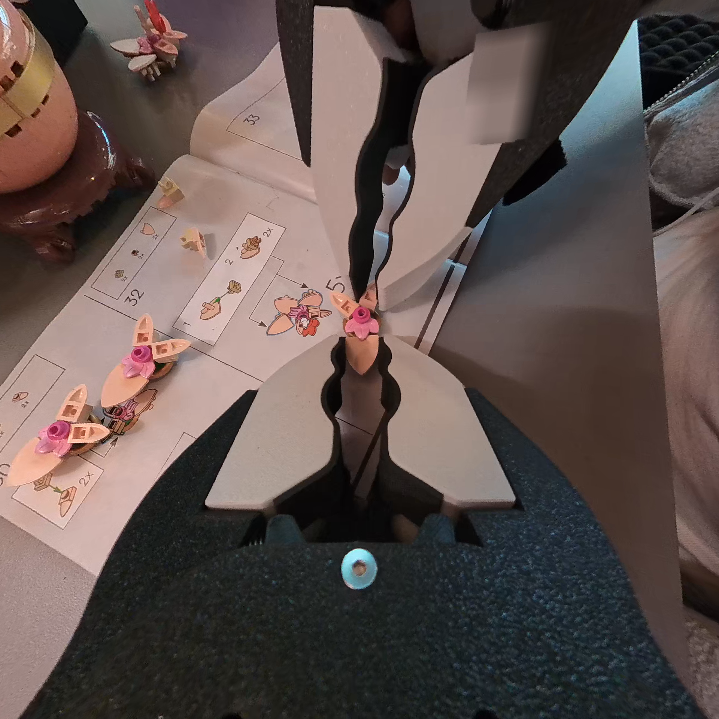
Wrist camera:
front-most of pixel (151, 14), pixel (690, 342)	pixel (690, 342)
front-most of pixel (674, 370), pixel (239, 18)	pixel (674, 370)
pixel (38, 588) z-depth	122 millimeters
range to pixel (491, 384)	143 millimeters
